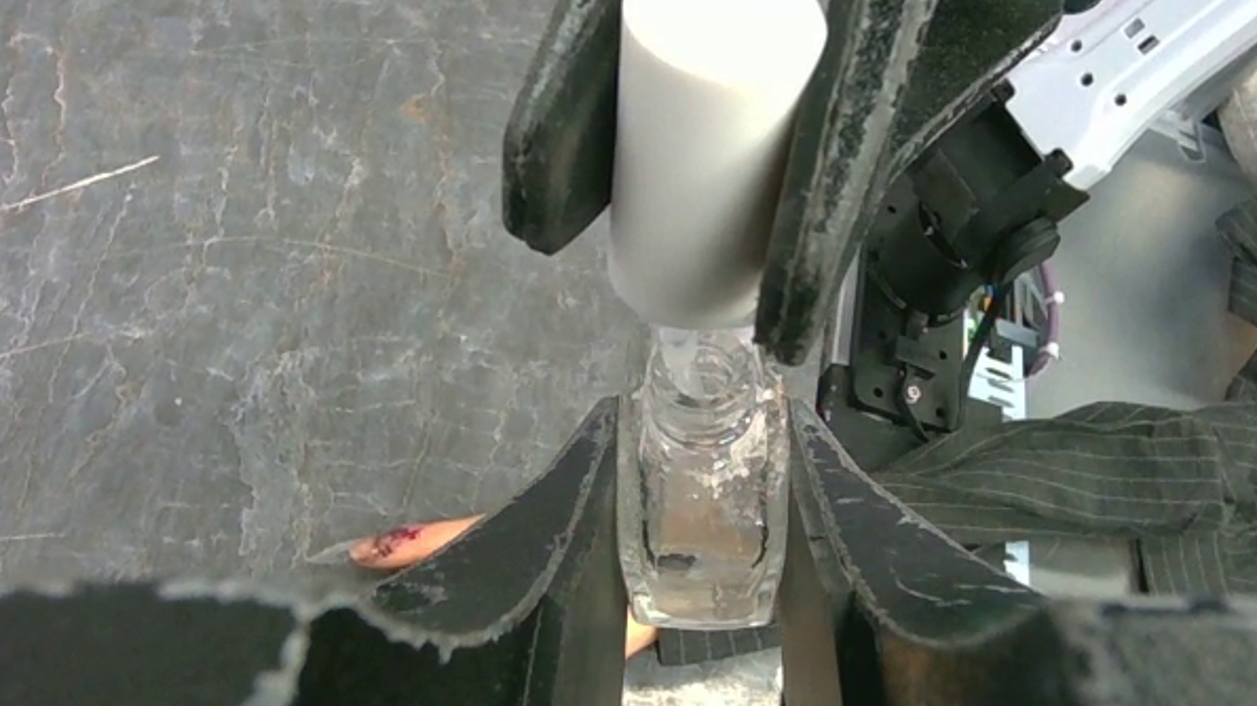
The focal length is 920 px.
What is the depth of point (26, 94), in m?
0.45
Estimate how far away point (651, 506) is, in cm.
11.2
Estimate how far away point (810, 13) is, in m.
0.07
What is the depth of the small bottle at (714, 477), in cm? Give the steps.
True size ≈ 2.1 cm
Endpoints: (620, 475), (787, 480)
Size in pixels = √((787 - 620)² + (480 - 475)²) = 167 px
Depth = focal length × true size / size in pixels = 920 × 2.1 / 167 = 11.6 cm
